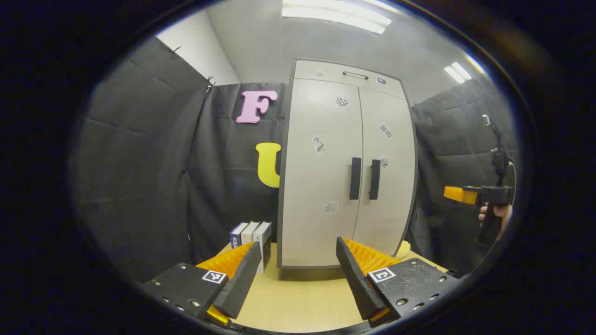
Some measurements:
[request] How far from the camera would you say the spot at 275,118 is in meters? Roughly is fine.
[reply] Roughly 1.08 meters.
[request] The spot at 302,231 — depth in meters? Roughly is fine.
[reply] Roughly 0.47 meters.
[request] quick q: the spot at 182,230 farther from cam than the spot at 240,79? Reply YES or NO.
[reply] NO.
[request] Compared with the spot at 261,242, is the spot at 268,168 closer to the camera? Reply YES or NO.
[reply] NO.
